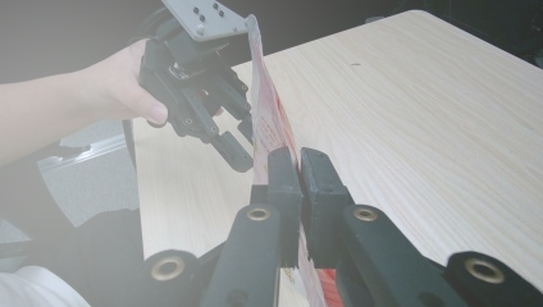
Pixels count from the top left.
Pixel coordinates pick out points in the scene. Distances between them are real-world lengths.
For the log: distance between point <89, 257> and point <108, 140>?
107.4 cm.
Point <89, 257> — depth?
36.7 cm.
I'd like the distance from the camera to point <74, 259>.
36.4 cm.
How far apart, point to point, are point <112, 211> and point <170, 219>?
19.4 cm.
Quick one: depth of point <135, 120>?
44.8 cm.
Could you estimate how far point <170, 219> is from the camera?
32.3 cm.
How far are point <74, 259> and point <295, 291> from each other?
30.1 cm.
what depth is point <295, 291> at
25.6 cm.
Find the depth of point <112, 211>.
45.2 cm.
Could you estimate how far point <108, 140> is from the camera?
128.7 cm.
